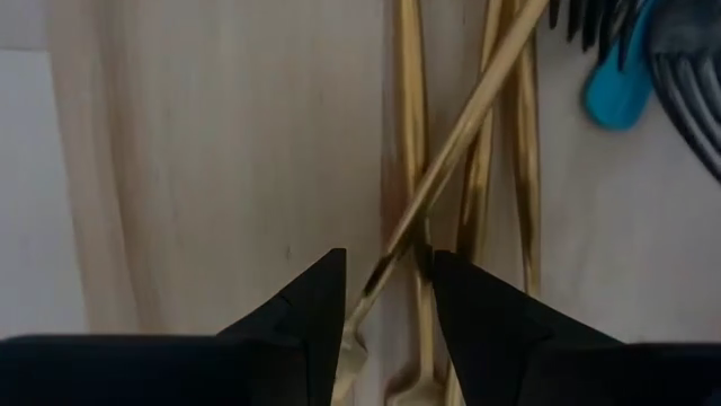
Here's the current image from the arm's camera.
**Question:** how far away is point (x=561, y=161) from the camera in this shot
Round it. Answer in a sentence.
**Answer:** Along the camera's viewing axis, point (x=561, y=161) is 5 inches out.

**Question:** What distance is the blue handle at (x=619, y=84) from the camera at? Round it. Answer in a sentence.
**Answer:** The depth of the blue handle at (x=619, y=84) is 4 inches.

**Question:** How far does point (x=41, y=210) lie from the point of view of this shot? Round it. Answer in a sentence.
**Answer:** The camera depth at point (x=41, y=210) is 4 inches.

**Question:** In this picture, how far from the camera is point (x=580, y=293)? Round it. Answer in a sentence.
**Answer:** The distance from the camera to point (x=580, y=293) comes out to 5 inches.

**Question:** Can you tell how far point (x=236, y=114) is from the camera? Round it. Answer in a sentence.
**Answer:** Measured from the camera, point (x=236, y=114) is 4 inches away.

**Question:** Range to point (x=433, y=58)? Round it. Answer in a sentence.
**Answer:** From the lens, point (x=433, y=58) is about 4 inches away.

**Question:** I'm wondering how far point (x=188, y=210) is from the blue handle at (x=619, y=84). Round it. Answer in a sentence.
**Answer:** A straight line from the blue handle at (x=619, y=84) to point (x=188, y=210) would be 5 inches long.

